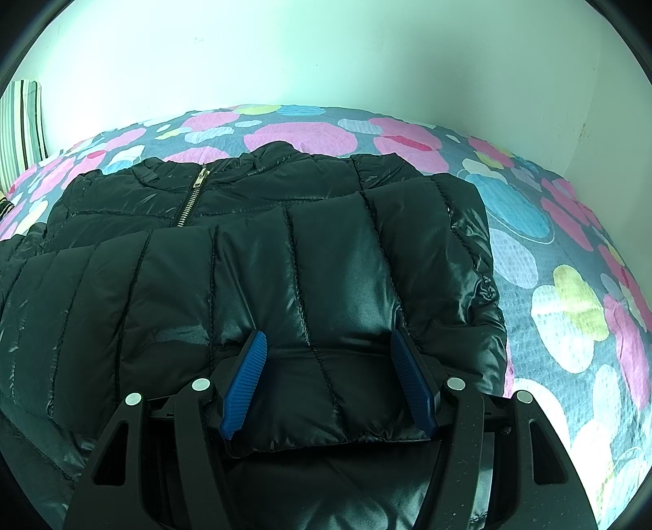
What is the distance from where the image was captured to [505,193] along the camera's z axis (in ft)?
0.965

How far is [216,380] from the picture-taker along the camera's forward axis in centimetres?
7.1

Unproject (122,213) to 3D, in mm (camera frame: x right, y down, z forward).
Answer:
(-173, -49, 152)

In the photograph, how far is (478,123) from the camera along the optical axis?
46.6 cm

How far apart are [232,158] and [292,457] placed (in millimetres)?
241

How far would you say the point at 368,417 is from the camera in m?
0.085

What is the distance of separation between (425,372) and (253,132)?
37.5 centimetres

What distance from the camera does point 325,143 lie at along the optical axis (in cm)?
30.2

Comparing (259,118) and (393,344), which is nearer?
(393,344)

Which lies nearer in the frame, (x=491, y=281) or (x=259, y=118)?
(x=491, y=281)

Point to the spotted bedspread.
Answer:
[571,294]

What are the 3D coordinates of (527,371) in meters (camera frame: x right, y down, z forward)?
(0.130, 0.065, 0.116)

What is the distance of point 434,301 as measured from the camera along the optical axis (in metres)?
0.115

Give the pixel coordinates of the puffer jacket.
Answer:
[264,261]

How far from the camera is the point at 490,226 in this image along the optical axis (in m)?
0.222

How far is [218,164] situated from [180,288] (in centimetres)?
15.4

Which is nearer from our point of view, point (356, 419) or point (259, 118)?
point (356, 419)

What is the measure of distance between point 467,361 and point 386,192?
0.353ft

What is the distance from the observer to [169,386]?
8.6 centimetres
